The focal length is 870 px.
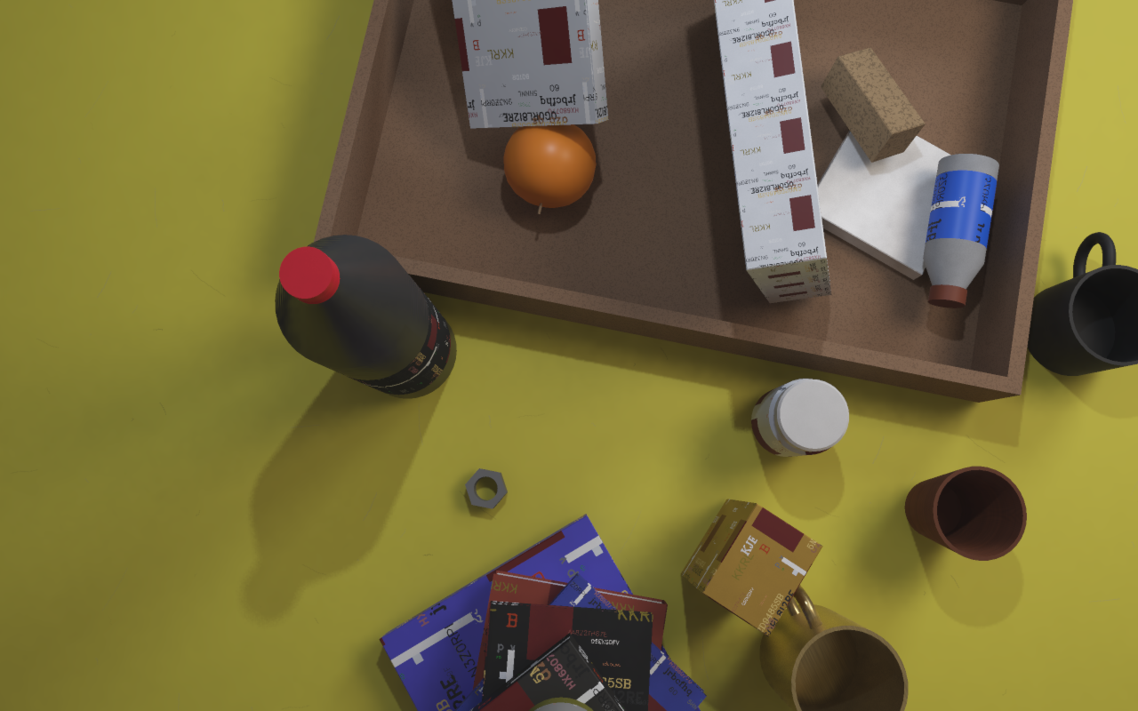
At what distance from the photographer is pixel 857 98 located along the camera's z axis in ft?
2.511

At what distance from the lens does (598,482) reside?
2.567 ft

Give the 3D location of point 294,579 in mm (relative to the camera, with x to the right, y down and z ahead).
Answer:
(-242, 198, 772)

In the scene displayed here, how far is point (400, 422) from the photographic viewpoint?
79.1 cm

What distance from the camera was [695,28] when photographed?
0.838 m

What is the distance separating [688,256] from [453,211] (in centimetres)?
22.2

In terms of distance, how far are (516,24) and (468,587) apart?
0.469 m

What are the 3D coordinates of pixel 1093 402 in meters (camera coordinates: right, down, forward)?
(0.474, 0.042, 0.790)

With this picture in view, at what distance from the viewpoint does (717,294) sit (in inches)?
31.59

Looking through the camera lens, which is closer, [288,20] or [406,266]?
[406,266]

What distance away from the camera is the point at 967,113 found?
0.825 m

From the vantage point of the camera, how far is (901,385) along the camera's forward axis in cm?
78.3

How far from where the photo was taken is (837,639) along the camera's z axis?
2.490 ft

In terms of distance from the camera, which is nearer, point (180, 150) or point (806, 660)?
point (806, 660)

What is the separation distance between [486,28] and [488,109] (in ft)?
0.217

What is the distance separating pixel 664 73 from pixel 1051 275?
405 millimetres

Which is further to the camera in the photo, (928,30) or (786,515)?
(928,30)
